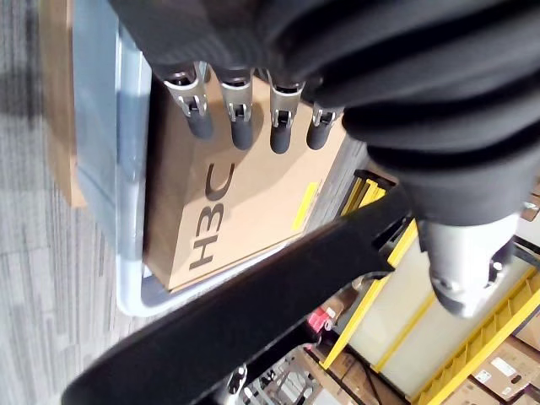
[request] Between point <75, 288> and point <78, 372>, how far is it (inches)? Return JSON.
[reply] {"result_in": 18.1}
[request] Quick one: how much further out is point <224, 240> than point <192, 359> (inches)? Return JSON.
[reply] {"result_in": 10.0}
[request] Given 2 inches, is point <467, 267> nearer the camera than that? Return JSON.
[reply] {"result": false}
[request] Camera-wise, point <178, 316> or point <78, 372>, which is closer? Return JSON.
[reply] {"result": "point <178, 316>"}
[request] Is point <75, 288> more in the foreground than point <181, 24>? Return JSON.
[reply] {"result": false}
